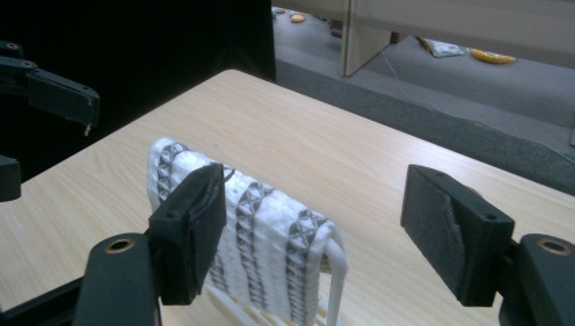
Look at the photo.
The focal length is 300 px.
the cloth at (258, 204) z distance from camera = 0.16 meters
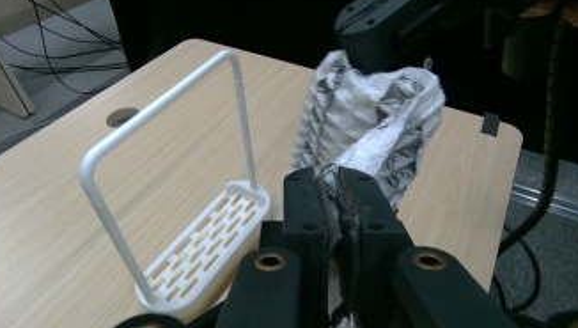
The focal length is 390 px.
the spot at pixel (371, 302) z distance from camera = 0.08 meters
